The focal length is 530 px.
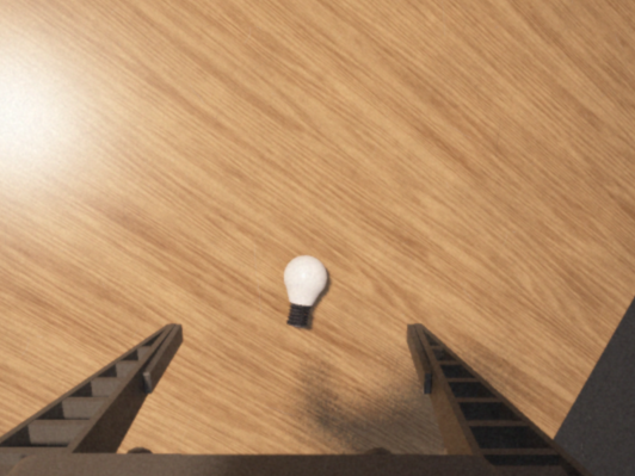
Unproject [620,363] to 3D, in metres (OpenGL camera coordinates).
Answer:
(0.761, -0.316, -1.328)

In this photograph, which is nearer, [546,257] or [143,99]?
[143,99]

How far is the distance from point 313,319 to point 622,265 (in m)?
0.298

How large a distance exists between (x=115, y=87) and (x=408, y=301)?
272 millimetres

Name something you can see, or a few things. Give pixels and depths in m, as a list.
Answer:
- bulb (303, 288): 0.379 m

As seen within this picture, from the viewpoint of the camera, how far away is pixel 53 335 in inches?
14.30

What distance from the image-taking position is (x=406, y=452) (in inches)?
17.25

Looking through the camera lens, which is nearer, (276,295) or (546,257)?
(276,295)

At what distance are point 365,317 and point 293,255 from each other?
0.257ft

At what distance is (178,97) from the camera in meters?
0.379

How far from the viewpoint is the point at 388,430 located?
43.3cm

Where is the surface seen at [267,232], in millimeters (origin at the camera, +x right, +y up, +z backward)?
(-37, 4, -400)

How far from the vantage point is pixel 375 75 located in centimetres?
41.8

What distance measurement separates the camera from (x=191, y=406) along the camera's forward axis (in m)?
0.390

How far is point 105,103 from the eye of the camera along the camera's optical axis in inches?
14.44

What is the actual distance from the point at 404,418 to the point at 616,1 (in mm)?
411

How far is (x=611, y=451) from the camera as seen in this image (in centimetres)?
133.2
